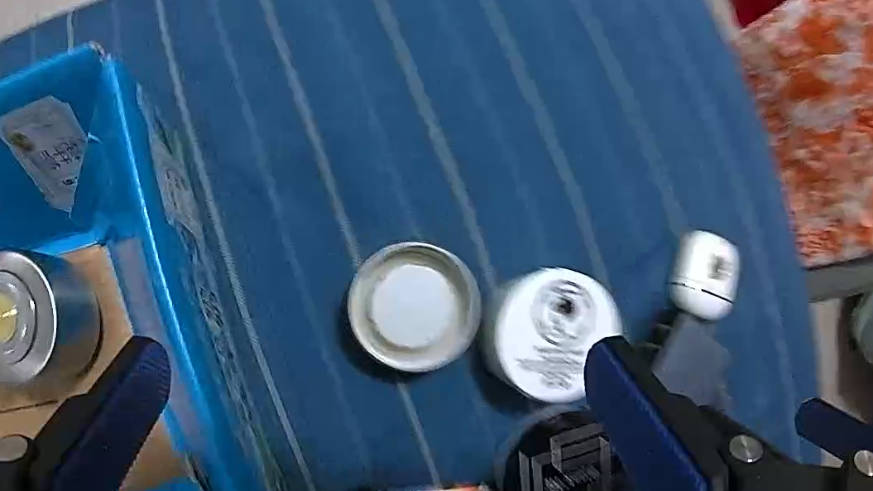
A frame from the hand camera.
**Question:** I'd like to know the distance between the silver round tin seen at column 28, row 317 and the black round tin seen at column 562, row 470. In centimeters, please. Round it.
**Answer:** Best guess: 27 centimeters.

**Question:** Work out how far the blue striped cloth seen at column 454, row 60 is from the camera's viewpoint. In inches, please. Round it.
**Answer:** Its depth is about 12 inches.

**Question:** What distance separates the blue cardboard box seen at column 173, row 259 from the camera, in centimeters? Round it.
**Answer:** Maybe 16 centimeters.

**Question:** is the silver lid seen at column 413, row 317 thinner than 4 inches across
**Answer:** yes

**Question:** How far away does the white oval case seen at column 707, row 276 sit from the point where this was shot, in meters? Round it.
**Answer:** Depth: 0.26 meters.

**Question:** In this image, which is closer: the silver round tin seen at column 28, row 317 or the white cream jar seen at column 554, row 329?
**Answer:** That would be the silver round tin.

